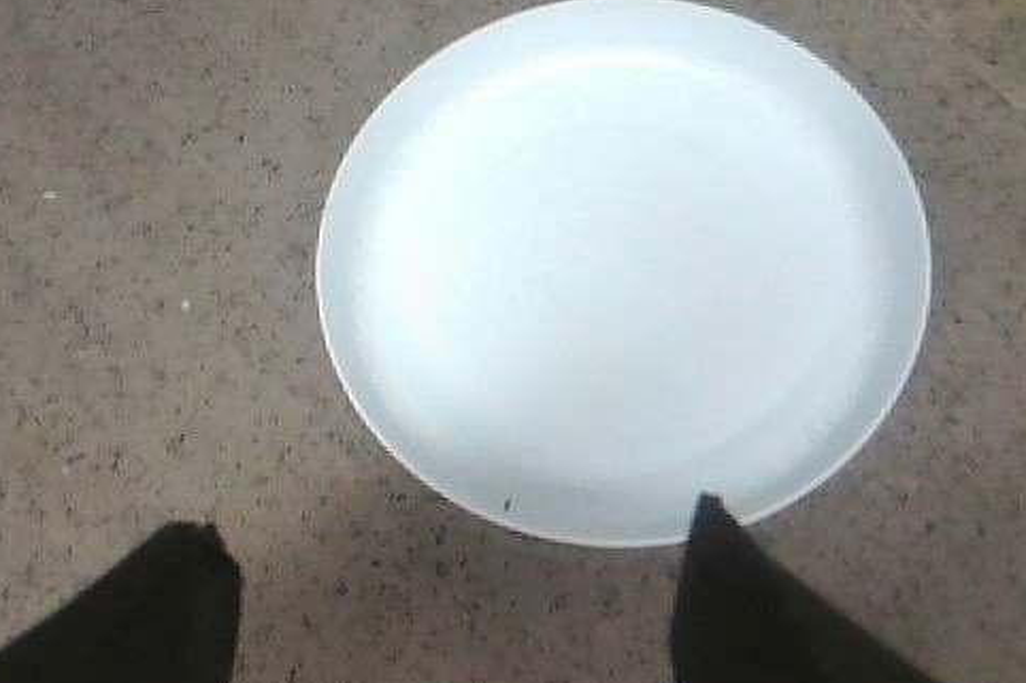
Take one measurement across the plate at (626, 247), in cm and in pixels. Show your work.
Real size ≈ 18.2 cm
Edges: (318, 271), (929, 271)
Apparent size = 929 - 318 = 611 px
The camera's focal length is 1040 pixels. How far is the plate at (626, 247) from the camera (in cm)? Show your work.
Distance = focal length * real size / apparent size = 1040 * 18.2 / 611 = 31.0 cm
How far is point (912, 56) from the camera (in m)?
0.350
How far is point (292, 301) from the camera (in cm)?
34.5
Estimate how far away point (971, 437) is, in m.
0.308
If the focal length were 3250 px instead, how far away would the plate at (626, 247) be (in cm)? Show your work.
Distance = focal length * real size / apparent size = 3250 * 18.2 / 611 = 96.8 cm
